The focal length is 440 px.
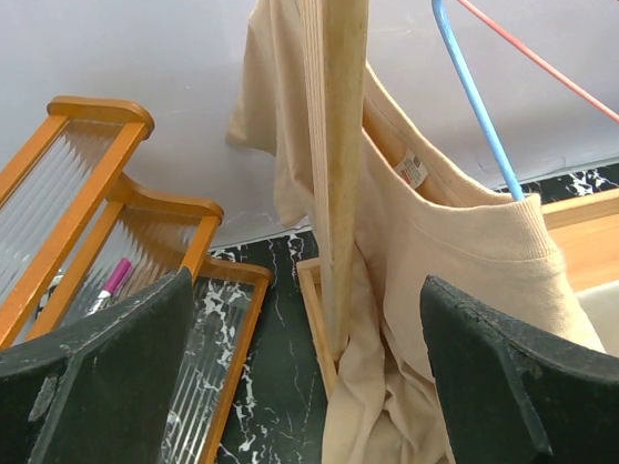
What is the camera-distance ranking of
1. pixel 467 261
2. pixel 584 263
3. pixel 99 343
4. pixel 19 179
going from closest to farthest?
pixel 99 343, pixel 467 261, pixel 19 179, pixel 584 263

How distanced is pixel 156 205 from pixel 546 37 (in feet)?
1.729

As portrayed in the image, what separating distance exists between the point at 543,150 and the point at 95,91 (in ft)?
2.148

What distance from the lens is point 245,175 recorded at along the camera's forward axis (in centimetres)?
60.8

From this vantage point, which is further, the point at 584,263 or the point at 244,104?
the point at 584,263

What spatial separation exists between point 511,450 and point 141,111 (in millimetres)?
404

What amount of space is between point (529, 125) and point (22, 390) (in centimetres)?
72.2

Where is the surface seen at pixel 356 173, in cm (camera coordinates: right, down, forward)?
(2.4, -3.0, 22.5)

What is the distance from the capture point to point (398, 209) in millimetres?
252

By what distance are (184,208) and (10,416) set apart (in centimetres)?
46.2

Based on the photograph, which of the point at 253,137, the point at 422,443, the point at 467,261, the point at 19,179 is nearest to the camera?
the point at 467,261

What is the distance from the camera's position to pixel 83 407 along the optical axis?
0.078m

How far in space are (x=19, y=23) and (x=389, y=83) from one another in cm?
39.9

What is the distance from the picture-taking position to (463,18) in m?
0.498

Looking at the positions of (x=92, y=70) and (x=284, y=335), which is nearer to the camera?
(x=92, y=70)

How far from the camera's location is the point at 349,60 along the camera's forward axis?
0.163 metres

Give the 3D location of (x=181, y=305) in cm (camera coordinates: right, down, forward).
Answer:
(-4.0, 2.3, 13.5)

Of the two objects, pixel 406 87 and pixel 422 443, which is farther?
pixel 406 87

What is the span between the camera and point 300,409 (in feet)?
1.723

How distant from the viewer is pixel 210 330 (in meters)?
0.593

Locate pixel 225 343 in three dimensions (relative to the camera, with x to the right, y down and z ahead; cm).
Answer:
(-11.1, 14.8, 58.0)

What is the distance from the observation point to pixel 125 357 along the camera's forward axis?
96mm

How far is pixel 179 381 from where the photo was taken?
55.6 centimetres
